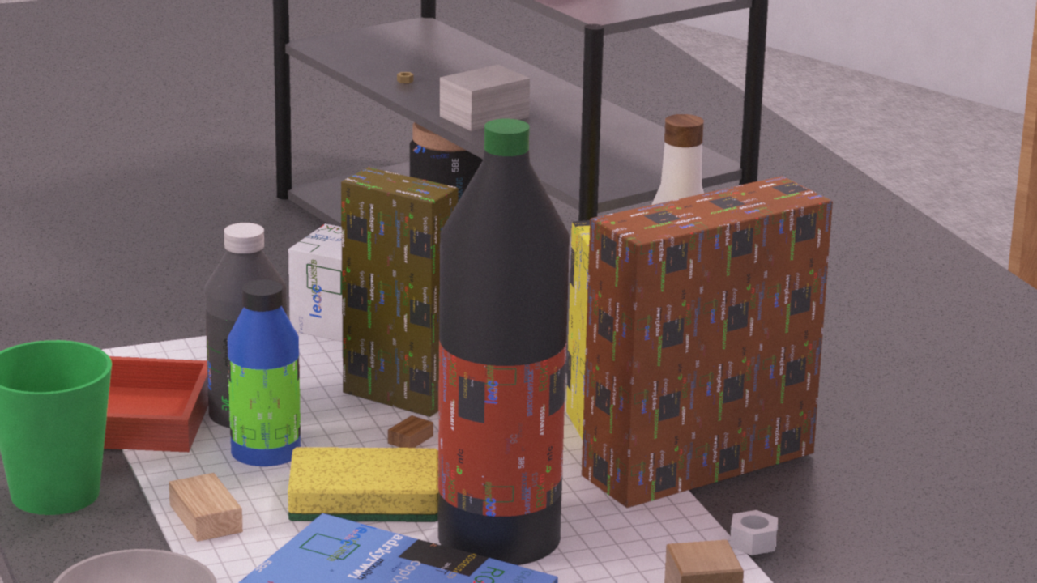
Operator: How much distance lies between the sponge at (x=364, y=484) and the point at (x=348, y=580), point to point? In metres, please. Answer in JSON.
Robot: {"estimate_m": 0.12}
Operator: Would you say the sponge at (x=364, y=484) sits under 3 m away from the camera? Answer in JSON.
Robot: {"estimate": true}
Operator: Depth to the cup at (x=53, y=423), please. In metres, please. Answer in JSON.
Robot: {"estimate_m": 1.76}
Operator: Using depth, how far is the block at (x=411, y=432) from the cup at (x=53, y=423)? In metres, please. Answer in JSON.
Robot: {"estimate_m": 0.28}
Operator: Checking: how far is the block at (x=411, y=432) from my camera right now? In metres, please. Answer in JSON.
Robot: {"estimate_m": 1.90}
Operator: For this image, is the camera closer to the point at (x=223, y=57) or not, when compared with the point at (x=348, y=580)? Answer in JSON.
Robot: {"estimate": false}
